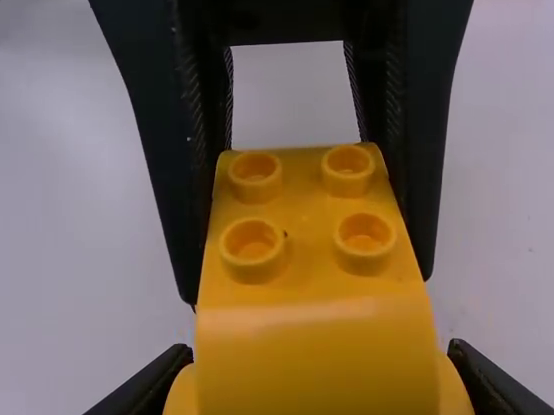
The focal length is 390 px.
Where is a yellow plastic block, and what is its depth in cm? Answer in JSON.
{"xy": [315, 351], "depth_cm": 5.4}
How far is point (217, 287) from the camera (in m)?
0.06
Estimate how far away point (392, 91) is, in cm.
6.6
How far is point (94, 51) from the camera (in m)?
0.25
